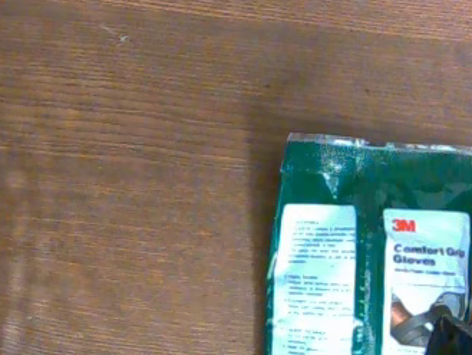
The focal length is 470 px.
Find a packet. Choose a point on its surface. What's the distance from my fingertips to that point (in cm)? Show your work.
Where the fingertips would meet: at (162, 354), depth: about 9.5 cm
Packet: at (375, 216), depth: about 30.1 cm
Forward = object depth - fingertip depth = 30.1 - 9.5 = 20.6 cm
Right of the fingertips: about 13.6 cm
Down from the fingertips: about -1.6 cm
Distance = sqrt(forward^2 + right^2 + down^2) = sqrt(20.6^2 + 13.6^2 + (-1.6)^2) = 24.7 cm
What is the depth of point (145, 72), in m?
0.320
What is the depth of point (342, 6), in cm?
32.2
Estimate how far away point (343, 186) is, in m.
0.301
